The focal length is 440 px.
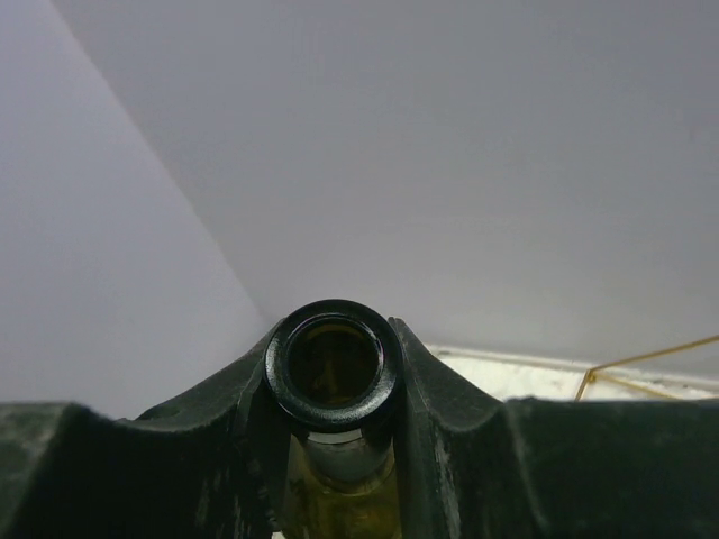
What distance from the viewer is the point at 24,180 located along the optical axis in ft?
1.692

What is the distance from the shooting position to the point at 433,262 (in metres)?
0.599

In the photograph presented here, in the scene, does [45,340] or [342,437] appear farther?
[45,340]

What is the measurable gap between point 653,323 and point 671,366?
73 mm

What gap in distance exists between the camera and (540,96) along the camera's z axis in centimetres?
40.5

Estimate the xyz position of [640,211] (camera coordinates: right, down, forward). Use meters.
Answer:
(0.281, -0.062, 0.440)

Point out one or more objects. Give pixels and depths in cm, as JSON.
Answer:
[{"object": "wine rack", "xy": [647, 366], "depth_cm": 55.7}, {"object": "wine bottle", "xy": [331, 362], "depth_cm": 12.4}]

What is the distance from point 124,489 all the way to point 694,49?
17.74 inches

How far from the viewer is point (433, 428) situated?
0.065 meters

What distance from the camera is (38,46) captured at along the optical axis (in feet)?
1.743

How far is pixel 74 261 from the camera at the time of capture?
1.849ft

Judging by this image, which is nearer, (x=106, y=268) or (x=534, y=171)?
(x=534, y=171)

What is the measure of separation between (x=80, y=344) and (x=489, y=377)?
21.96 inches

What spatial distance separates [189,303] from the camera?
0.713 metres

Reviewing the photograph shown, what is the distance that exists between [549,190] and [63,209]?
23.02 inches

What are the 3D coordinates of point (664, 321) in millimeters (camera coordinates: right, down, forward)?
(354, 58, 512)

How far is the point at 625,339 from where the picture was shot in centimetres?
55.3

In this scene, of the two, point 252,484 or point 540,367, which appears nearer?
point 252,484
